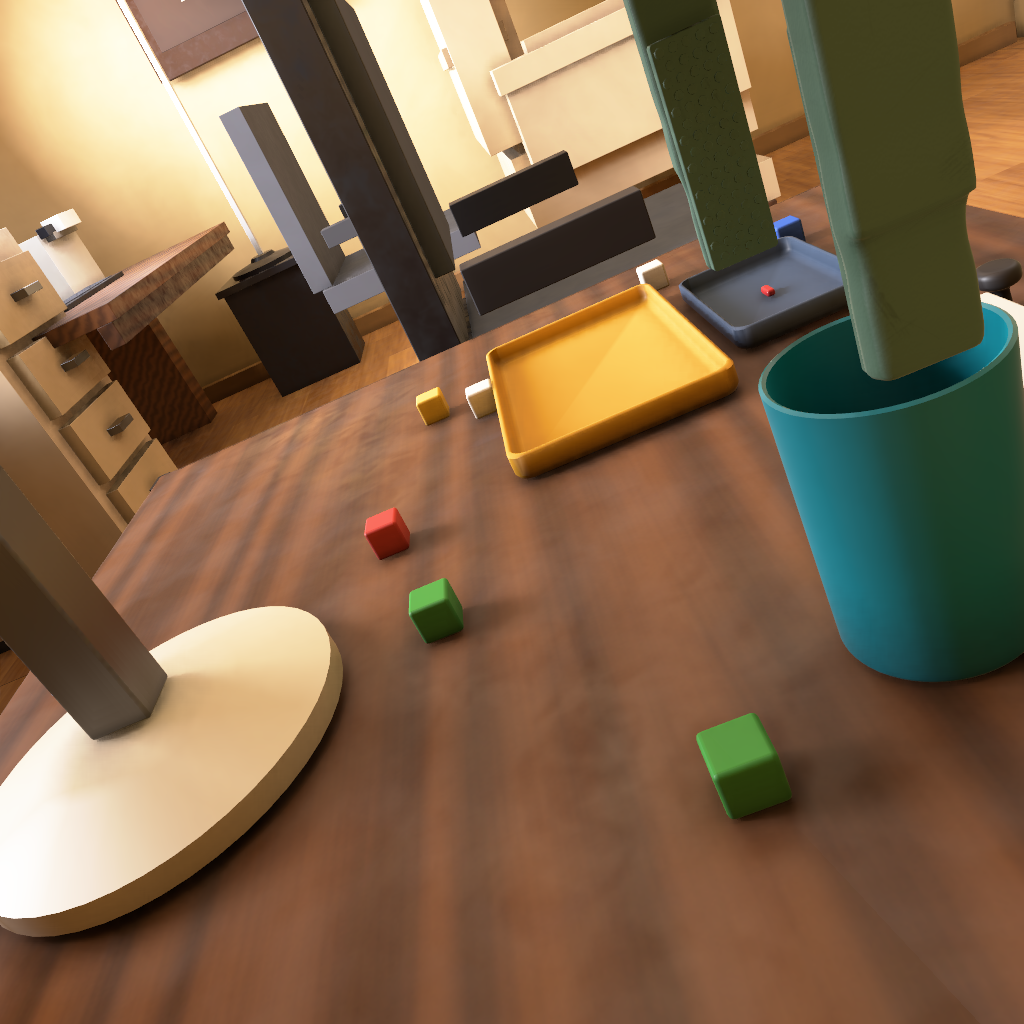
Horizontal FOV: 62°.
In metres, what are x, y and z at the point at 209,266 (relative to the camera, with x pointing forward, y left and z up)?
(3.395, 1.216, 0.987)

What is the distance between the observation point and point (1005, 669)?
0.843 feet

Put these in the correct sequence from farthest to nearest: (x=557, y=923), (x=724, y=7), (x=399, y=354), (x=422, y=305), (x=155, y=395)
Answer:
(x=155, y=395) > (x=399, y=354) > (x=724, y=7) > (x=422, y=305) > (x=557, y=923)

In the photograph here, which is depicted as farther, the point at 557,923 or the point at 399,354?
the point at 399,354

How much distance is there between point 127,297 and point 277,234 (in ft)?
5.625

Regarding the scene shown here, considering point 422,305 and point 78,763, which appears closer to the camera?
point 78,763

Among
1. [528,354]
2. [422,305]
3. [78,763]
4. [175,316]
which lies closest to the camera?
[78,763]

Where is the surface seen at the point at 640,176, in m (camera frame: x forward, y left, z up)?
(2.994, -0.456, 1.189)

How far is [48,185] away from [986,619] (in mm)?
4575

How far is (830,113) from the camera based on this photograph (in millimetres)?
145

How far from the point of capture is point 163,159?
3896 millimetres

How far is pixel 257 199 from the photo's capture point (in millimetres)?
4009

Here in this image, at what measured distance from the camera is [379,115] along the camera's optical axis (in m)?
1.028

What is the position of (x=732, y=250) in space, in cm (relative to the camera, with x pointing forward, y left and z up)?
(27.2, -7.1, 8.4)

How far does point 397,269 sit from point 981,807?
95.1 cm

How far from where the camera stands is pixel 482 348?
75.6 centimetres

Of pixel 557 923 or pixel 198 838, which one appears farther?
pixel 198 838

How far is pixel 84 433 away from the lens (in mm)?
2404

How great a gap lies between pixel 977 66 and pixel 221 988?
15.467 ft

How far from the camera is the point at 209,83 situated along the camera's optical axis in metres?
3.774

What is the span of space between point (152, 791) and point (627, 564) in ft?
0.720

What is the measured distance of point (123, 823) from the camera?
1.081ft

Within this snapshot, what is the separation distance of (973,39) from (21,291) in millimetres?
4135
